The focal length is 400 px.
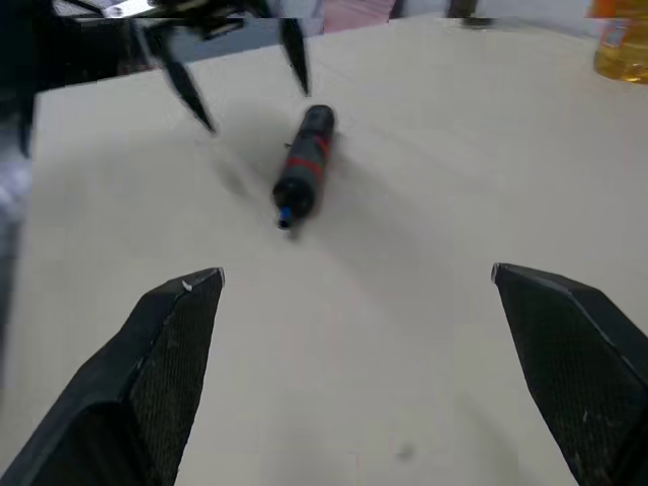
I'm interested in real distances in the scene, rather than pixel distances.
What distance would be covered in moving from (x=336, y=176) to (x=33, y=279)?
0.766ft

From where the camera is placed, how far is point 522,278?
0.089 meters

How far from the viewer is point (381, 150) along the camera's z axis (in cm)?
36.9

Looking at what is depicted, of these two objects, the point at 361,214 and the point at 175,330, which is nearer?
the point at 175,330

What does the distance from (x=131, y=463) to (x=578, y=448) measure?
7.5 cm

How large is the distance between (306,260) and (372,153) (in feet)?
0.491

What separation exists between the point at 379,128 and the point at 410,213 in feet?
0.464

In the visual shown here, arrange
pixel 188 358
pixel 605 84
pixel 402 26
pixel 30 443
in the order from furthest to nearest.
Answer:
1. pixel 402 26
2. pixel 605 84
3. pixel 188 358
4. pixel 30 443

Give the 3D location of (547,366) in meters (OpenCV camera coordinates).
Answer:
(0.045, 0.025, 0.079)

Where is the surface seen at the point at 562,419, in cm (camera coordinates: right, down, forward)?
(4.6, 3.3, 7.4)

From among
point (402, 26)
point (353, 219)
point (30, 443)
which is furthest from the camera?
point (402, 26)

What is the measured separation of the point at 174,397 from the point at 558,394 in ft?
0.234

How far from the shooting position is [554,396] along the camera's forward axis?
3.02 inches

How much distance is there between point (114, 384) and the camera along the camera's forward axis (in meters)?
0.058

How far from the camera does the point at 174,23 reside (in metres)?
0.254

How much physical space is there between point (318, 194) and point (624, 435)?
27.2cm

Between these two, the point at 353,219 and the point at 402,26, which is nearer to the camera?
the point at 353,219

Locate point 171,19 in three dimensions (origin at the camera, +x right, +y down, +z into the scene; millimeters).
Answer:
(-94, -143, 253)

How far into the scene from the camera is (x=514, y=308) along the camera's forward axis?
9.3 cm

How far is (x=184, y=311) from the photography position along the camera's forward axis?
7.6 cm

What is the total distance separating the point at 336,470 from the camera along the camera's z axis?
150 millimetres

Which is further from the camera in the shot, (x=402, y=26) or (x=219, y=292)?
(x=402, y=26)

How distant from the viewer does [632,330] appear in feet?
0.215
